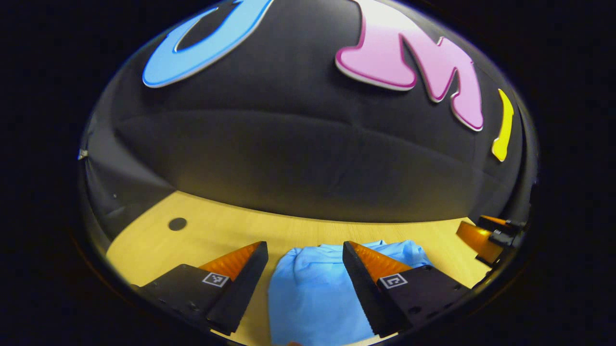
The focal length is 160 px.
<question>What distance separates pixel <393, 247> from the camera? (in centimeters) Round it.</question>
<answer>25 cm</answer>
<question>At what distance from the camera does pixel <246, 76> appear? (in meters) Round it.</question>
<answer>0.15 m</answer>
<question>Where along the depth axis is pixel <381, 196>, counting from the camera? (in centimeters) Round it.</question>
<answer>27 cm</answer>
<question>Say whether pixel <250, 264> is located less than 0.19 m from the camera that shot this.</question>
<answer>yep</answer>
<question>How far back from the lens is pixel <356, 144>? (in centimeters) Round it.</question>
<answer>21 cm</answer>
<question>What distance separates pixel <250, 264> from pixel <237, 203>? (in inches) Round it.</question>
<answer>10 in</answer>
